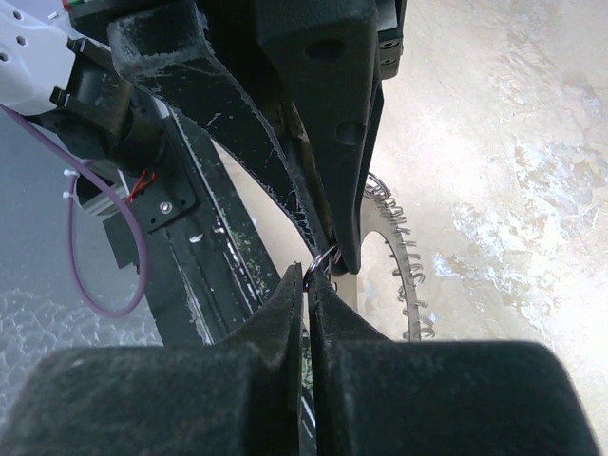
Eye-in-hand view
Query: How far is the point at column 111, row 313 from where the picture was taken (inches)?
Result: 15.5
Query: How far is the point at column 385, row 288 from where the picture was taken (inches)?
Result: 14.0
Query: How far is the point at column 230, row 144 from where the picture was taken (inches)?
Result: 4.3
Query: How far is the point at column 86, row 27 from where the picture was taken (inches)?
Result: 3.0
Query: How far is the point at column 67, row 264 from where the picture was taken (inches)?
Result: 17.2
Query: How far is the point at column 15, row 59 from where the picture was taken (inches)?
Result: 10.4
